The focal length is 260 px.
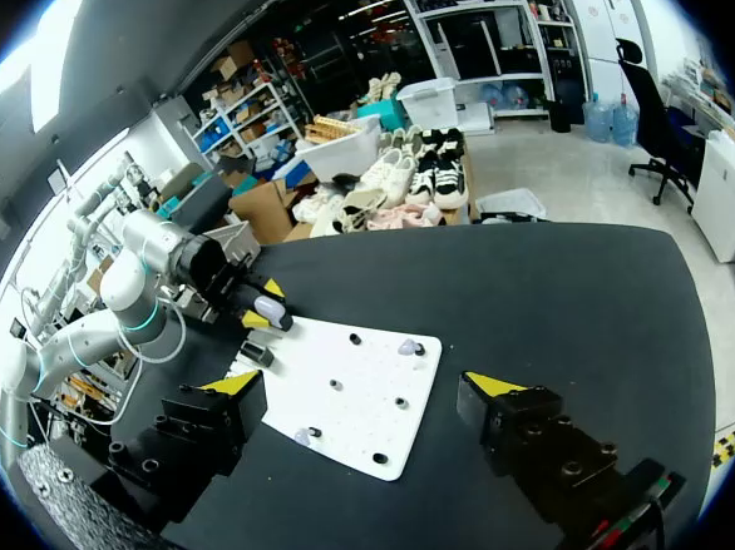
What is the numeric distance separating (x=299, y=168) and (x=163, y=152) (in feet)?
11.434

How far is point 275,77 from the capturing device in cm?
255.2

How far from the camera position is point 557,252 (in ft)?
0.932

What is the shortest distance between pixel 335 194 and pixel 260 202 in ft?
2.606

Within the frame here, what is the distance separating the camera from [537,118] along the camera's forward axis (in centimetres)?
212.1

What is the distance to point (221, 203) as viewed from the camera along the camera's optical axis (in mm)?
1354

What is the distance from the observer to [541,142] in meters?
1.809

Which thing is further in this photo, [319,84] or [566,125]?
[319,84]

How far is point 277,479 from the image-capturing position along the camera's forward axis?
22.5 cm

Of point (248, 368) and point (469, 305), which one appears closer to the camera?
point (469, 305)

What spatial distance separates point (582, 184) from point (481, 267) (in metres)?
1.775

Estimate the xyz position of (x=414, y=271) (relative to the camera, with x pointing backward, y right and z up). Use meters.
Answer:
(-0.364, 0.065, 0.005)

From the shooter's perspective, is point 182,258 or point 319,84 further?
point 319,84

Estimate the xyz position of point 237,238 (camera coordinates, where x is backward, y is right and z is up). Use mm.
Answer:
(-528, -284, 81)

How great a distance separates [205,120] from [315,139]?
3811 millimetres

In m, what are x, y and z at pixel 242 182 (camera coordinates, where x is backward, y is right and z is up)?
(-2.968, -1.587, 1.193)

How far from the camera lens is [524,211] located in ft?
4.357

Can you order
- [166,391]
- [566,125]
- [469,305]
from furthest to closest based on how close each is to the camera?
[566,125] → [166,391] → [469,305]

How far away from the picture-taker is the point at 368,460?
0.688 feet

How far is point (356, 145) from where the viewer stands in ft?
3.611

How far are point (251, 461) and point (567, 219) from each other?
67.33 inches

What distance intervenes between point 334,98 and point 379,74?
2.689 feet

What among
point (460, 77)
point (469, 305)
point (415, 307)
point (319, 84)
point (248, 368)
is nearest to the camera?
point (469, 305)
